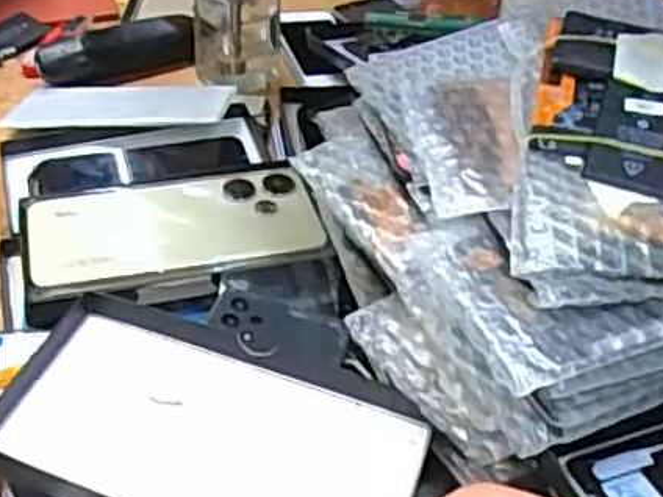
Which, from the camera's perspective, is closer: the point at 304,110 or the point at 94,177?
the point at 94,177

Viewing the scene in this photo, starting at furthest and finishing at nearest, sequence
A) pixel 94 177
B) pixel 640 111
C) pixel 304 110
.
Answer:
pixel 304 110, pixel 94 177, pixel 640 111

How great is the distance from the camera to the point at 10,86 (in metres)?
0.69

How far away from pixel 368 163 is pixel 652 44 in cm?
13.2

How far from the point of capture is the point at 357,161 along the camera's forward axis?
1.458ft

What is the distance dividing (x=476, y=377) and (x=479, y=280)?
37 mm

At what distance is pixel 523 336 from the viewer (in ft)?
1.14

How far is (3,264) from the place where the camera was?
53.8cm

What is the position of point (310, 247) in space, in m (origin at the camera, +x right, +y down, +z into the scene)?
(-0.013, -0.001, 0.523)

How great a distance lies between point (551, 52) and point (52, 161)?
32.9 cm

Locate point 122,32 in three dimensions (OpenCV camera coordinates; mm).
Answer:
(-167, -173, 711)

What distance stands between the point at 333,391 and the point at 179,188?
7.30 inches

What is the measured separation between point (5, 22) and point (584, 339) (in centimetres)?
59.0

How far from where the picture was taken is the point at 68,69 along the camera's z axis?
691mm

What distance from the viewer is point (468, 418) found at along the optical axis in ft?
1.27

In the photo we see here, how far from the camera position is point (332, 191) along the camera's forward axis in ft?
1.43

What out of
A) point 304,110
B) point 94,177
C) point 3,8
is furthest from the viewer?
point 3,8

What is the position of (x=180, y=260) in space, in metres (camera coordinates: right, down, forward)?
(-0.085, 0.006, 0.509)

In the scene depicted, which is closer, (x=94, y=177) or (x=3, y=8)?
(x=94, y=177)

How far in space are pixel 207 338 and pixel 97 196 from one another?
151 millimetres

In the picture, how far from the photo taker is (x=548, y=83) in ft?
1.34

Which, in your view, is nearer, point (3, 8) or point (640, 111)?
point (640, 111)

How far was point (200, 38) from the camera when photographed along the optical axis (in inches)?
27.79
